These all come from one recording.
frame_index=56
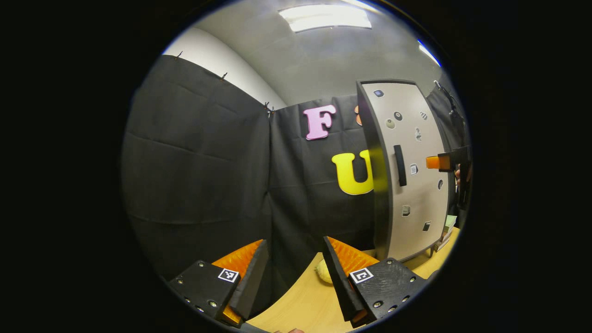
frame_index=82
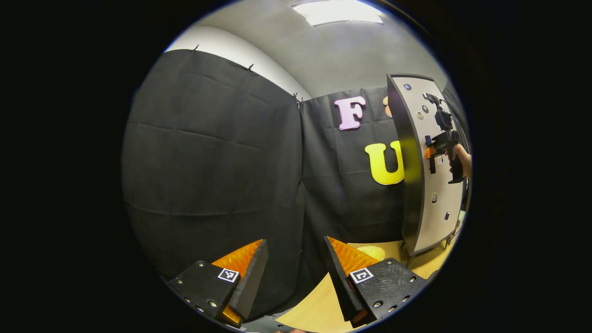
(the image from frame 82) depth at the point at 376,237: 0.648 metres
